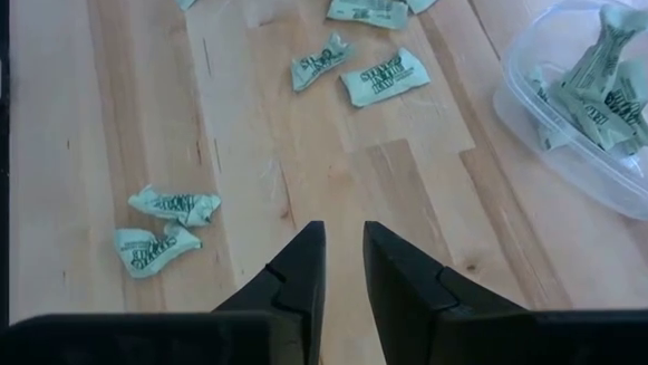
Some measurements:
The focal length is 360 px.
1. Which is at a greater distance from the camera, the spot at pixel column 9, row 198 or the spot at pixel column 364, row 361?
the spot at pixel column 9, row 198
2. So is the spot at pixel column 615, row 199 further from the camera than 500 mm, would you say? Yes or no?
no
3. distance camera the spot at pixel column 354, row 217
about 235 mm
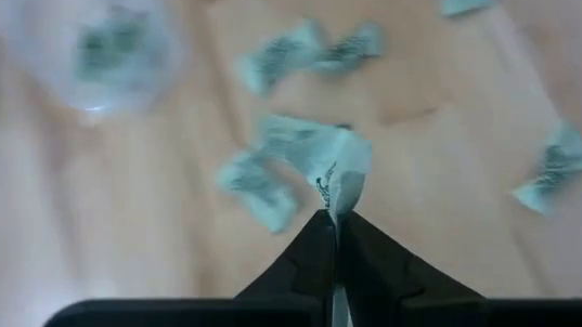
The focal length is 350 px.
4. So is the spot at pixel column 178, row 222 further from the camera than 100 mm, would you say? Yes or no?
yes
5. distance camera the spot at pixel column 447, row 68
about 204 mm
